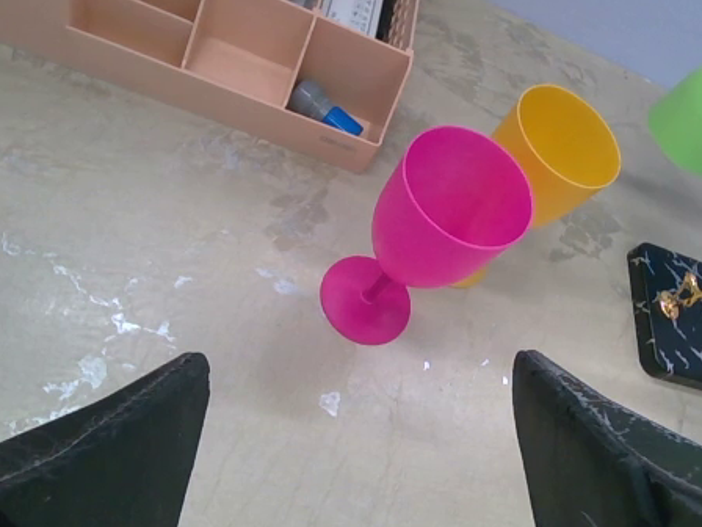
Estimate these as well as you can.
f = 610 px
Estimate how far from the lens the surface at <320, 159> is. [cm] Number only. 52.3
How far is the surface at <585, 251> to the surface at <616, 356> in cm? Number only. 10.9
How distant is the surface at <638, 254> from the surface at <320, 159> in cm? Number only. 33.6
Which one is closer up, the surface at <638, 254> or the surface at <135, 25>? surface at <135, 25>
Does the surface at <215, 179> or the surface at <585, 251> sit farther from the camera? surface at <585, 251>
